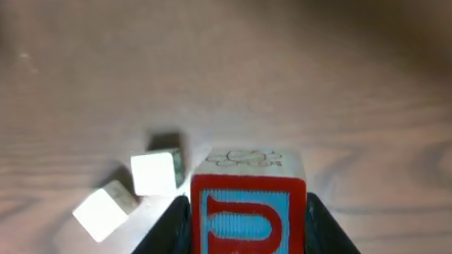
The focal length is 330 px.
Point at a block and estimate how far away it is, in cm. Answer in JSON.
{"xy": [247, 188], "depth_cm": 8.2}
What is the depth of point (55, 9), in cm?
28.8
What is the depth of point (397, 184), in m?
0.269
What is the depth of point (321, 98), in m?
0.273
